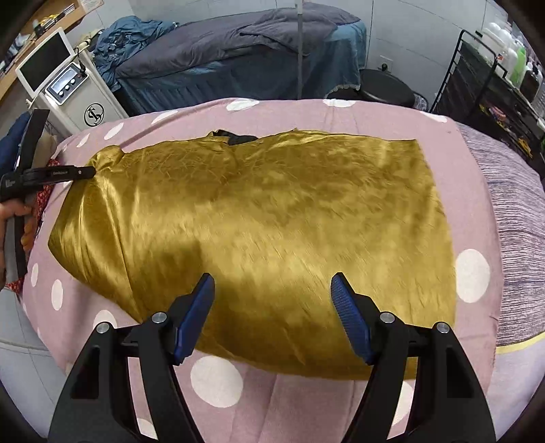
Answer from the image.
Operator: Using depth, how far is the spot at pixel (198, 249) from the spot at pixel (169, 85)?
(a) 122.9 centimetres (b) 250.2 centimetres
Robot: (a)
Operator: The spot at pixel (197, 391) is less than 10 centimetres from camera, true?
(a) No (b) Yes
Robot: (a)
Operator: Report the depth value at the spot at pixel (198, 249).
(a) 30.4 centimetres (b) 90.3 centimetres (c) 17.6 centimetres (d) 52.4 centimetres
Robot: (c)
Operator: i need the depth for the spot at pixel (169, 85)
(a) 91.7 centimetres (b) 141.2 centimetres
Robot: (a)
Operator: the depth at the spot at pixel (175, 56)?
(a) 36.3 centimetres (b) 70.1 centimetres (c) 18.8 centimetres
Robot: (b)
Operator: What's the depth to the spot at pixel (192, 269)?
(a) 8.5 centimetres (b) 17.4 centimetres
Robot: (b)
